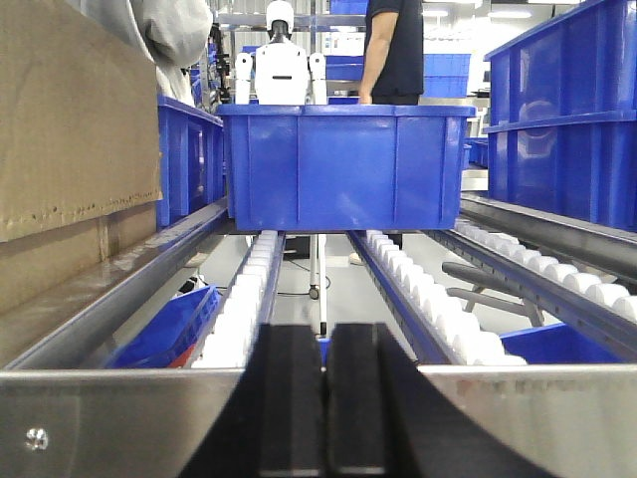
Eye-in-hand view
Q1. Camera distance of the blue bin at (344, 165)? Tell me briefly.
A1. It's 679 mm away.

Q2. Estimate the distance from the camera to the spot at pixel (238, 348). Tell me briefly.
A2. It's roughly 294 mm from the lens.

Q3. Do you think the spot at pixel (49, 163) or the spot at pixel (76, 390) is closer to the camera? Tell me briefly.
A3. The spot at pixel (76, 390) is closest.

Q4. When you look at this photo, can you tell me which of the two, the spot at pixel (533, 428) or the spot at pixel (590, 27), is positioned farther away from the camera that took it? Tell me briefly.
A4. The farther one is the spot at pixel (590, 27).

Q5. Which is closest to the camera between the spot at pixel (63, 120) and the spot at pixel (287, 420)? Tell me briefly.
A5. That would be the spot at pixel (287, 420).

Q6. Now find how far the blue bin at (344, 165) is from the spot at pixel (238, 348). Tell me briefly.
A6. My estimate is 423 mm.

